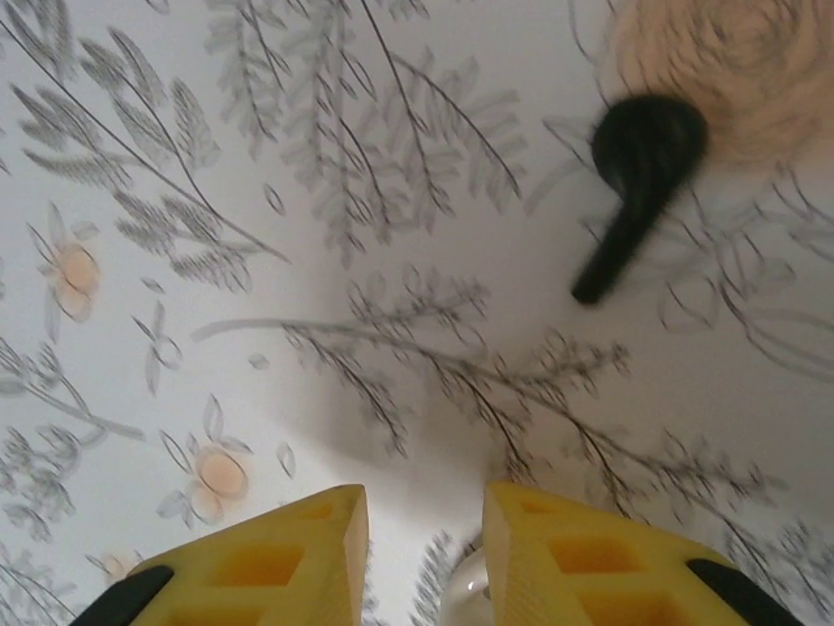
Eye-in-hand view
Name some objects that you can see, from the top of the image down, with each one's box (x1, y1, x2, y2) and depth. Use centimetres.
- black wireless earbud: [572, 94, 708, 304]; 7.3 cm
- white glossy object: [438, 549, 494, 626]; 10.3 cm

